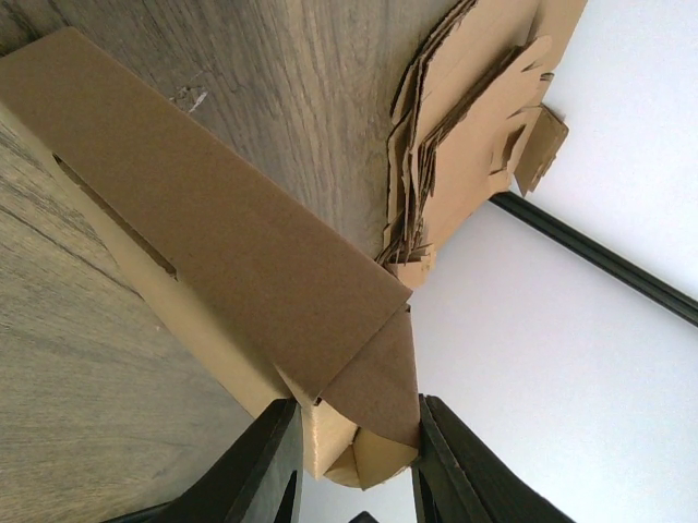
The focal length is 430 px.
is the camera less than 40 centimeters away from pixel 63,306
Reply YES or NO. YES
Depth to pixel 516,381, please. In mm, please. about 773 millimeters
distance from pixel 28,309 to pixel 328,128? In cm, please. about 19.8 centimeters
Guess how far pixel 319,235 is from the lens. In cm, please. about 9.8 centimeters
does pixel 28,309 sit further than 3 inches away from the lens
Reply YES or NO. YES
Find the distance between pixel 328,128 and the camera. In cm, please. about 28.9 centimeters
